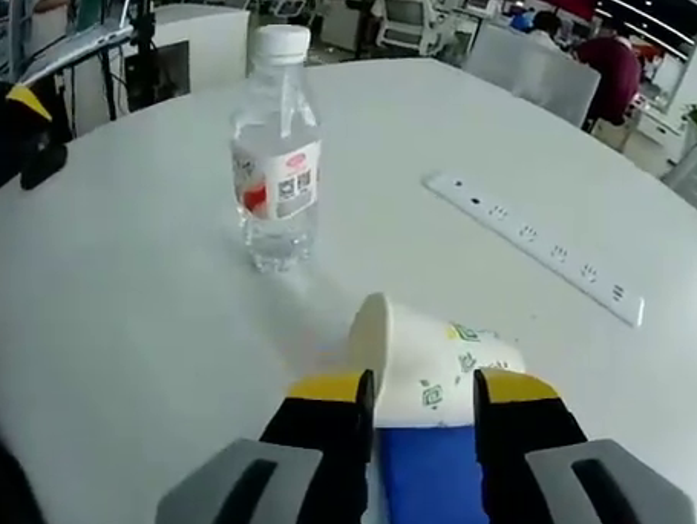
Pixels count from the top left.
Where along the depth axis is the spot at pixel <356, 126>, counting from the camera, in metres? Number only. 0.454
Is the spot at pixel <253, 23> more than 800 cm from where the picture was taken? Nope
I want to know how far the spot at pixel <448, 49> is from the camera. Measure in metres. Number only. 2.449
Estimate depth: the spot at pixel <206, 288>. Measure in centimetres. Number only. 24.8
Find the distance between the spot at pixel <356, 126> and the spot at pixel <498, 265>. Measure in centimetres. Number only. 29.7
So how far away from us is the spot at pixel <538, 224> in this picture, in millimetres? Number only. 344
